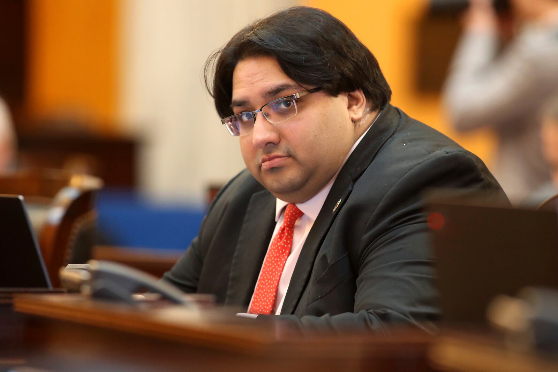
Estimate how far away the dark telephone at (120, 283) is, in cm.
442.5
